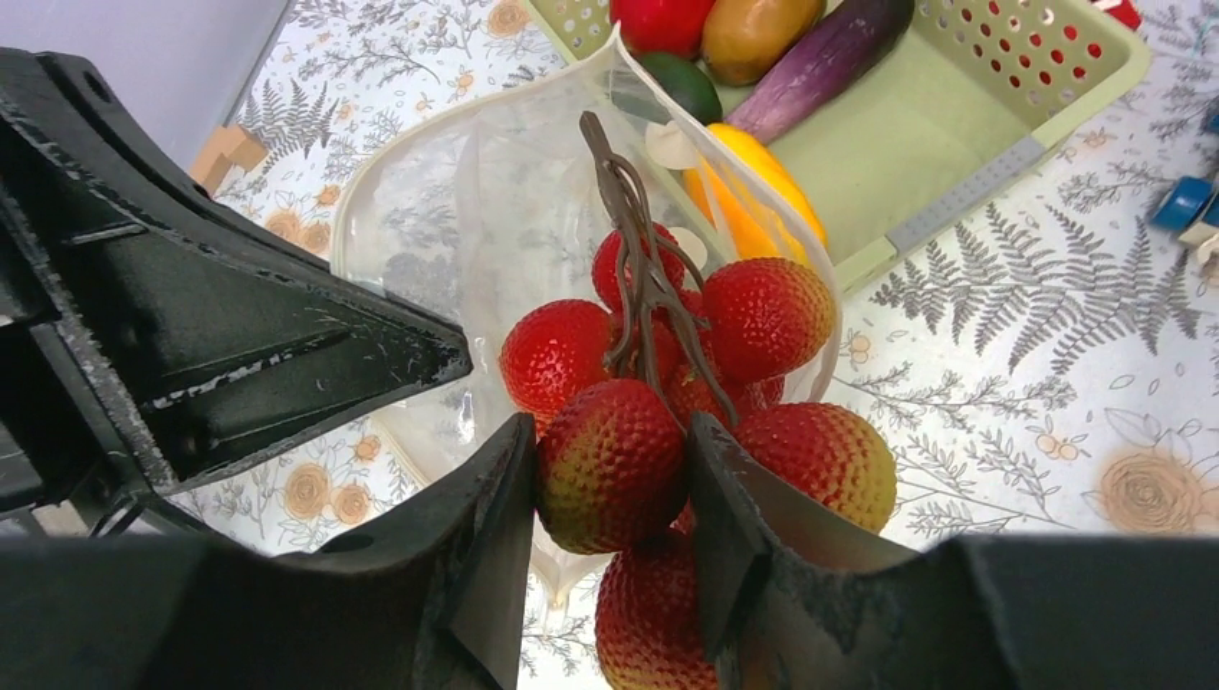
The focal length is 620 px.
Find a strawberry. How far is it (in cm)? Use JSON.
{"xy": [611, 492], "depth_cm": 12.7}
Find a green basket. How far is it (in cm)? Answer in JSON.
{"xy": [1001, 72], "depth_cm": 35.7}
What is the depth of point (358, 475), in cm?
43.4
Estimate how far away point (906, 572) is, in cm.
3.9
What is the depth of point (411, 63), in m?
0.53
